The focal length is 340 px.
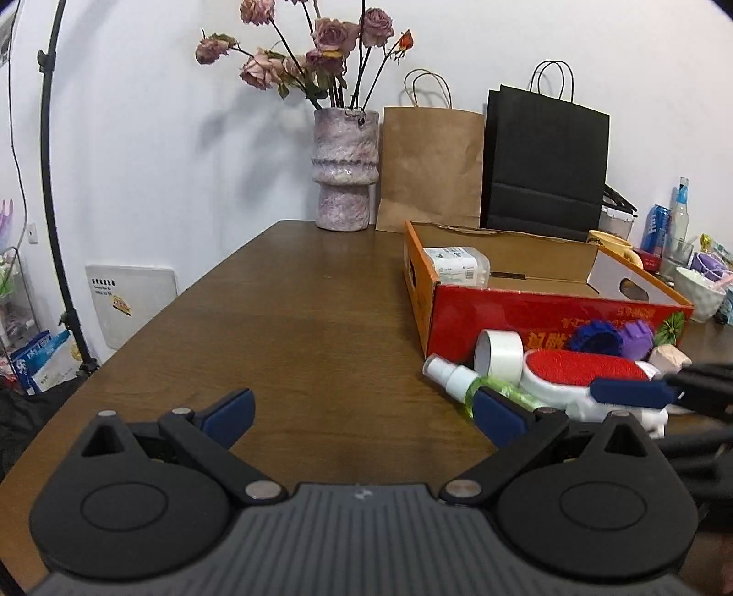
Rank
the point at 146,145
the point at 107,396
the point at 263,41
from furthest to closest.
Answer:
1. the point at 146,145
2. the point at 263,41
3. the point at 107,396

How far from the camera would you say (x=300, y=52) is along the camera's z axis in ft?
1.927

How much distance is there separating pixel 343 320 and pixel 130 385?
0.692 feet

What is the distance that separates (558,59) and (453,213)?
46.9 centimetres

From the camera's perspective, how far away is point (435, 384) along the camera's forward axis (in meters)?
0.256

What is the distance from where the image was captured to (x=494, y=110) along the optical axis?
546 mm

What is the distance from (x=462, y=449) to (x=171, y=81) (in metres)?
0.960

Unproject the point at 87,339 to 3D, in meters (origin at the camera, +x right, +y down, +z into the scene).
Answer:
(-1.099, 0.133, 1.024)

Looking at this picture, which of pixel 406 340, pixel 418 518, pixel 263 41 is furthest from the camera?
pixel 263 41

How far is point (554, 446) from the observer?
77 millimetres

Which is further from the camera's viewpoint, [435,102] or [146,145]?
[146,145]

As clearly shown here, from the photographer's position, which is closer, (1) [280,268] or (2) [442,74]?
(1) [280,268]

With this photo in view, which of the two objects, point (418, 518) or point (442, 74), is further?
point (442, 74)

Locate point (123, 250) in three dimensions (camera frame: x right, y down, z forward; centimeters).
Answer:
(-73.2, -17.0, 84.3)

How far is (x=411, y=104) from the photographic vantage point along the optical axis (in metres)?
0.627

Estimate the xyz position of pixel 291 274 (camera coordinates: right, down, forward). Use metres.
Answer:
(-0.096, -0.041, 0.442)

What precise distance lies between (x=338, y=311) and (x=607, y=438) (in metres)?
0.305

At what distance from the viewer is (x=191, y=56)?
0.595 m

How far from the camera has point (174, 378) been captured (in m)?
0.241

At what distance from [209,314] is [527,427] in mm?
326

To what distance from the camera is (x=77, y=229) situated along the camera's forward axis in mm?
822

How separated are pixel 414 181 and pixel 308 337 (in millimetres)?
456

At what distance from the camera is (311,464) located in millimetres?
186
